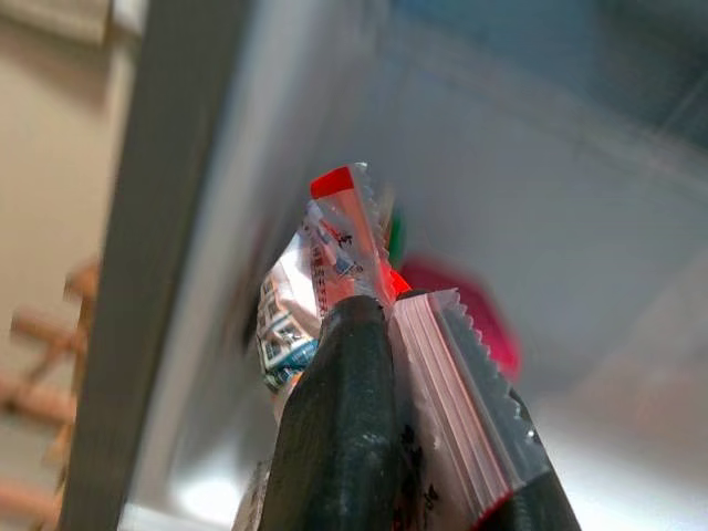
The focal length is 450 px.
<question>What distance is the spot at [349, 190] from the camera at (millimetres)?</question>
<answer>Its depth is about 116 mm.</answer>
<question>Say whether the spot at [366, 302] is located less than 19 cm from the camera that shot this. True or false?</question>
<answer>true</answer>
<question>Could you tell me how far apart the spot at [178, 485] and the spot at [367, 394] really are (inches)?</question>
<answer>Close to 5.3 in.</answer>
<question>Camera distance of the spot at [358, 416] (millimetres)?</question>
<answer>It's roughly 58 mm from the lens.</answer>
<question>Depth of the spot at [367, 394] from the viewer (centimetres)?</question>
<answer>It's about 6.1 cm away.</answer>
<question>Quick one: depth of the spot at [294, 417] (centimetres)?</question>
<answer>Maybe 6.6 cm.</answer>
